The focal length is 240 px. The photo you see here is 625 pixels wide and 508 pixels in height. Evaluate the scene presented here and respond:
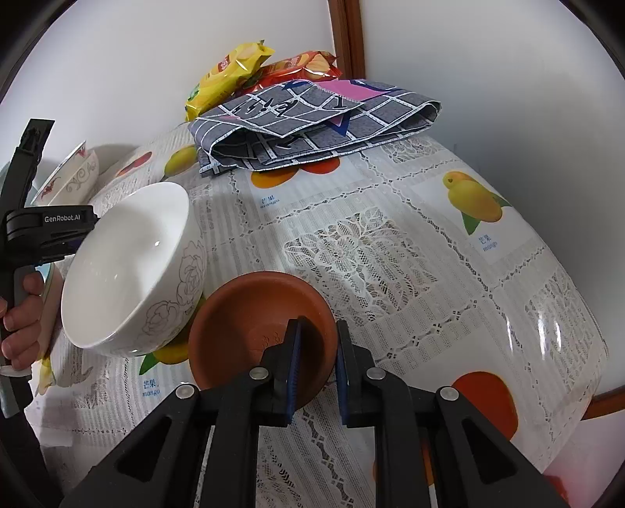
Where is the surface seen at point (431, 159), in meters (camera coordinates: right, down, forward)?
(0.111, -0.105, 0.201)

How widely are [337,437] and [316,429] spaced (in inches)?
0.44

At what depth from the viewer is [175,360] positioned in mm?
126

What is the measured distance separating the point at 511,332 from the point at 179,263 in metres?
0.186

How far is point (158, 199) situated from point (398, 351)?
0.182 meters

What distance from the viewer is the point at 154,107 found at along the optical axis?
34.3cm

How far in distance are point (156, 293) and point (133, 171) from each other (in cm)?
36.5

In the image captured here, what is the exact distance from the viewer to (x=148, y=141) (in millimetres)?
385

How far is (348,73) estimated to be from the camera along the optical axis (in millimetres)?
437

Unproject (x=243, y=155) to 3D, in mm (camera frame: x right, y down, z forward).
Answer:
(-67, -101, 196)

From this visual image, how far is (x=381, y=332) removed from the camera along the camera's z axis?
0.401 feet

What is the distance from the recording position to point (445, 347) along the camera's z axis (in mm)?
111

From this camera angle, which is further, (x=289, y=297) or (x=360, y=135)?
(x=360, y=135)

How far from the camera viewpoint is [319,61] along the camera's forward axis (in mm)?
278

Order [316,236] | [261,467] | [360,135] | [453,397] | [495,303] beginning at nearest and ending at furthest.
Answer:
1. [453,397]
2. [261,467]
3. [495,303]
4. [316,236]
5. [360,135]

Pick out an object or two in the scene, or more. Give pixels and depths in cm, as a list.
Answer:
- brown dish [250, 313]: 12.3 cm
- white bowl [129, 266]: 14.7 cm
- fruit-print tablecloth [430, 242]: 14.7 cm

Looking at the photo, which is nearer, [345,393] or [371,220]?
[345,393]

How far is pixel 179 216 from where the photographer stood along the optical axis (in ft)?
0.426
